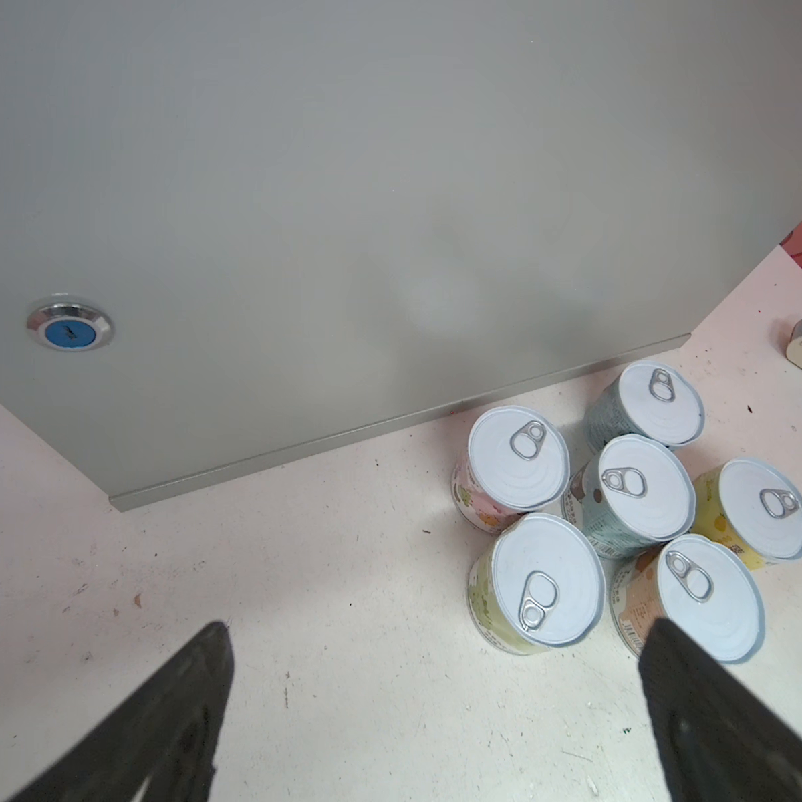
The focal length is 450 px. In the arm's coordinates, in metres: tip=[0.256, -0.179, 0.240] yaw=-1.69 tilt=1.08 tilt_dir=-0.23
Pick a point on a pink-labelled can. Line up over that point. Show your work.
Pink-labelled can: at (514, 463)
Where the gripper would land: (357, 700)
Error right in the image ≈ 0.093 m
Error up in the image ≈ 0.128 m
Image right, in the arm's axes = (cos(yaw), sin(yaw)) = (cos(-1.69), sin(-1.69)) = (-0.119, -0.993)
Image up, in the arm's axes = (-sin(yaw), cos(yaw)) = (0.993, -0.119)
Move = error right × image right + error up × image up = 0.093 × (-0.119, -0.993) + 0.128 × (0.993, -0.119) = (0.116, -0.108) m
New position = tip + move = (0.256, -0.179) + (0.116, -0.108) = (0.372, -0.287) m
Length of the move = √(0.116² + (-0.108)²) = 0.158 m
Lined up before the move (within 0.02 m)? 0.158 ≥ 0.02, so no
